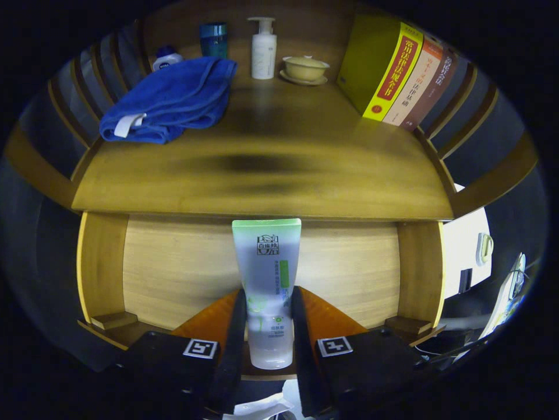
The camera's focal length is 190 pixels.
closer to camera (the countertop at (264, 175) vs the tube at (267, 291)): The tube
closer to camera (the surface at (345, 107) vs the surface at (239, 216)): The surface at (239, 216)
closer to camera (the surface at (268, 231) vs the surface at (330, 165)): The surface at (268, 231)
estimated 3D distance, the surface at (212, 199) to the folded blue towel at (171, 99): 165mm
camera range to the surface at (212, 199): 198mm
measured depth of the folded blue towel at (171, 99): 175mm
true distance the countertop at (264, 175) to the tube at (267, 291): 147mm
